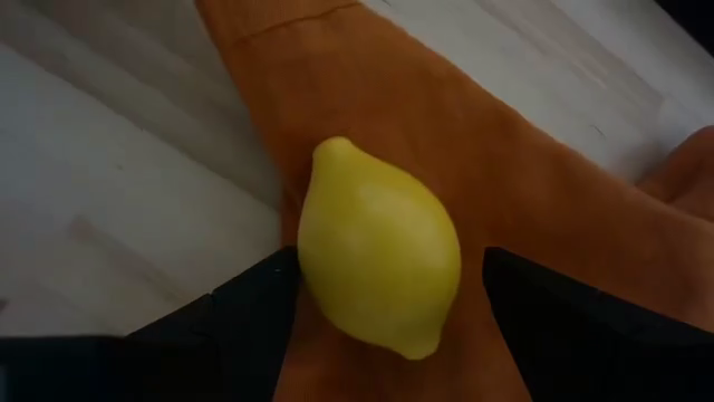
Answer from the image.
Give me the width of the yellow lemon seen at 379,246, please. Measure in cm. Round it. Don't use digits.
four centimetres
Compare the orange cloth seen at 536,190 with the yellow lemon seen at 379,246: which one is closer to the camera?
the yellow lemon
